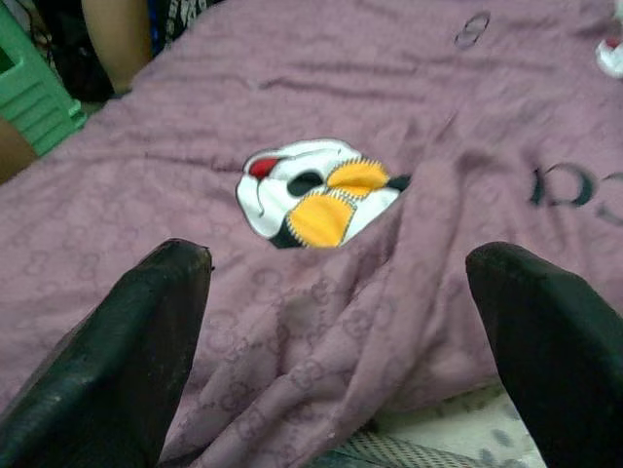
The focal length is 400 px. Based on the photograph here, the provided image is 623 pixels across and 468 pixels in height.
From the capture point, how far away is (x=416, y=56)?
0.381 metres

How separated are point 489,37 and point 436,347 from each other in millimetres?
378

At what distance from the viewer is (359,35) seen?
429 mm

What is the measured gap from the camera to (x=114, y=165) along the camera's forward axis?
0.278 metres

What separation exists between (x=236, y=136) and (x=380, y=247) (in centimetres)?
17.4

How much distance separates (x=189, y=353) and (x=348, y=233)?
0.138m

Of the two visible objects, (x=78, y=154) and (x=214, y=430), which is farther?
(x=78, y=154)

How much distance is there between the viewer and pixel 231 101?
33.8 cm

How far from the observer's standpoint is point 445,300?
0.484 feet

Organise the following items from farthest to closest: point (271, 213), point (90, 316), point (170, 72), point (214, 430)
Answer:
point (170, 72) → point (271, 213) → point (214, 430) → point (90, 316)

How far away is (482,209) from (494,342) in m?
0.094

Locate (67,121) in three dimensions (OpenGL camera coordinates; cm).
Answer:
(-55.7, 25.0, -90.7)

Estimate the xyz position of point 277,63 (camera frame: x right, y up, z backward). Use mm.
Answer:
(-32, 162, -386)

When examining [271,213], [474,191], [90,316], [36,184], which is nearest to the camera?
[90,316]

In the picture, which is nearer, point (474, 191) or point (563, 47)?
point (474, 191)

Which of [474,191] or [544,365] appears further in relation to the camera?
[474,191]

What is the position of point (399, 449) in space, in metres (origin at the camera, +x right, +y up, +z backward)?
(0.037, -0.091, -0.164)

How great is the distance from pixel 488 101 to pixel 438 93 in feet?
0.385

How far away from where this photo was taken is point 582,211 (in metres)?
0.167

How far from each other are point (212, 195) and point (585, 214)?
19.3cm

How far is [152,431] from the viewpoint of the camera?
6.9 cm

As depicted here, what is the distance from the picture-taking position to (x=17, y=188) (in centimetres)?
27.5

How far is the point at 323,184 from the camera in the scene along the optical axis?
0.243m
